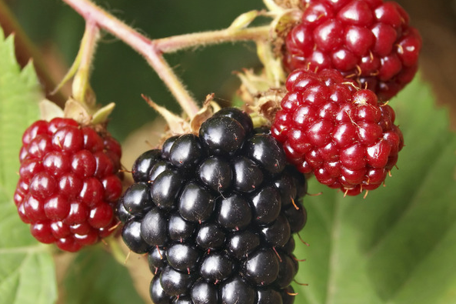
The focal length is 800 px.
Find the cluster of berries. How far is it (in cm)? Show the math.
Position in the image: (235, 168)
Endpoints: (63, 248), (420, 45)
Size in pixels = √((420 - 63)² + (248 - 45)²) = 411 px
True size ≈ 4.4 cm
Depth = focal length · true size / size in pixels = 800 · 4.4 / 411 = 8.6 cm
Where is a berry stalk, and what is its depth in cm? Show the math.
Position in the image: (211, 38)
Endpoints: (154, 44), (269, 30)
Size in pixels = √((269 - 154)² + (44 - 30)²) = 116 px
True size ≈ 1.4 cm
Depth = focal length · true size / size in pixels = 800 · 1.4 / 116 = 9.7 cm
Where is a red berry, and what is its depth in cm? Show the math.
Position in the image: (355, 37)
Endpoints: (303, 15), (417, 63)
Size in pixels = √((417 - 303)² + (63 - 15)²) = 124 px
True size ≈ 1.4 cm
Depth = focal length · true size / size in pixels = 800 · 1.4 / 124 = 9.0 cm
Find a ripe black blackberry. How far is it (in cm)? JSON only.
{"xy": [217, 228], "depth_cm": 8.4}
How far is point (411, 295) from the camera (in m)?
0.113
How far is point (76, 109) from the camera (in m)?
0.097
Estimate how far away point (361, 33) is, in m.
0.091
